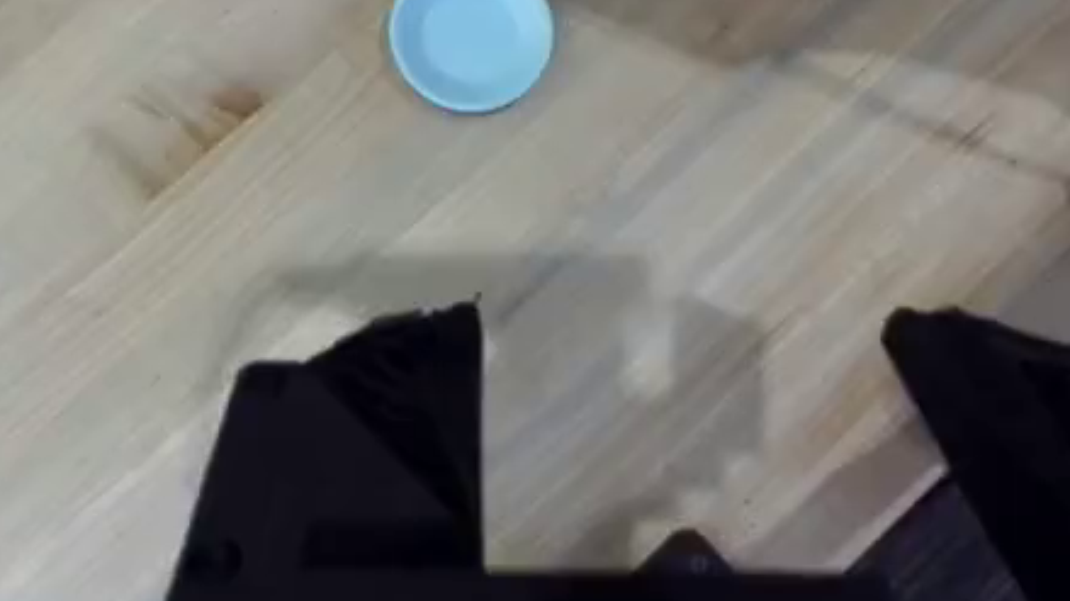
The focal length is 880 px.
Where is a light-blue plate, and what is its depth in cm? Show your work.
Pixel: (472, 30)
Endpoints: (385, 32), (553, 32)
Span in the image = 553 - 385 = 168 px
Physical span: about 8.1 cm
Distance from the camera = focal length * physical span / span in the image = 880 * 8.1 / 168 = 42.4 cm
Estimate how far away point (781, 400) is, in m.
0.44
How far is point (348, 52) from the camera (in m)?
0.43
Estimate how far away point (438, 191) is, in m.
0.43
